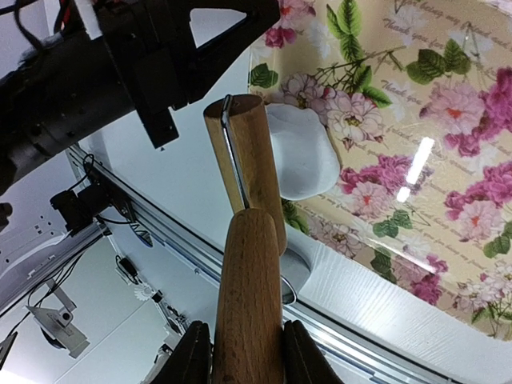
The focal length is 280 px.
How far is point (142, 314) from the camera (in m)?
1.602
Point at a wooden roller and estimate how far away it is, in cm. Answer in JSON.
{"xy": [248, 358], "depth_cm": 7.3}
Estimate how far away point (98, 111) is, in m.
0.117
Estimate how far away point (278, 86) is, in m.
0.185
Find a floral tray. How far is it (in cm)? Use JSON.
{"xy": [404, 79], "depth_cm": 13.0}
